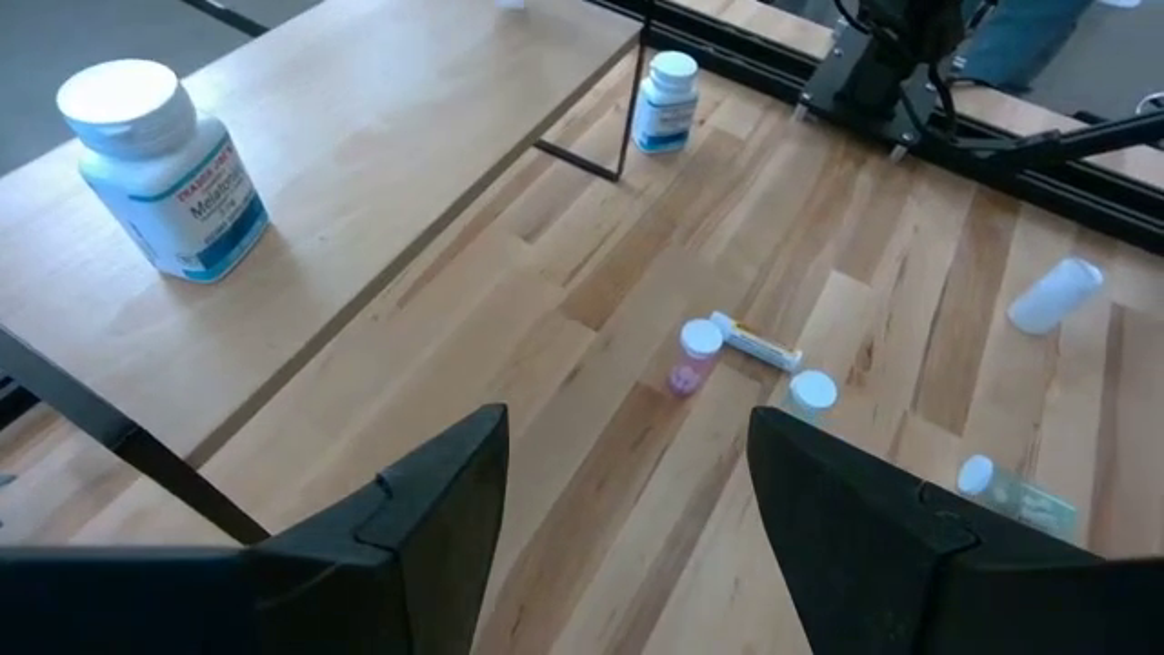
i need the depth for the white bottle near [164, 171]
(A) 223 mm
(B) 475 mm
A
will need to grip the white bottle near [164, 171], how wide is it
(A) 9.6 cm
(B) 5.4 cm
B
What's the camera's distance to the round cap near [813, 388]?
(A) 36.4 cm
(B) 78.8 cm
A
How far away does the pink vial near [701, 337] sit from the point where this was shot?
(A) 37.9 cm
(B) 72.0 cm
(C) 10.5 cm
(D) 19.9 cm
A
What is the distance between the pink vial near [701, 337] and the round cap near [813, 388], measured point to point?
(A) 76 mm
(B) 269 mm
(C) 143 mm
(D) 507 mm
A
